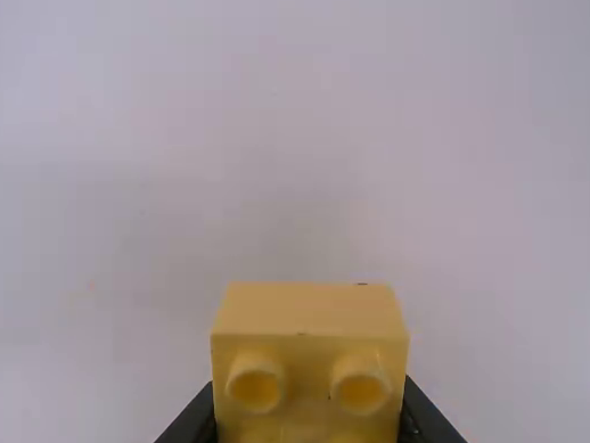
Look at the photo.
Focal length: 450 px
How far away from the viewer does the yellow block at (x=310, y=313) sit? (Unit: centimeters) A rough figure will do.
roughly 8 centimeters
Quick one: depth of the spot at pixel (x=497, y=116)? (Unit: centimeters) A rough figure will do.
roughly 15 centimeters
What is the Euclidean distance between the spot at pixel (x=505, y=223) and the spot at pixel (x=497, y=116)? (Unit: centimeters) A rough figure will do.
roughly 4 centimeters
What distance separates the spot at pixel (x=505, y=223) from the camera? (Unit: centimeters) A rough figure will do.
roughly 15 centimeters
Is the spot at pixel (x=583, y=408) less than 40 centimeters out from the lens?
yes
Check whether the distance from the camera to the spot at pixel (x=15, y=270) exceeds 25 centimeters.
no
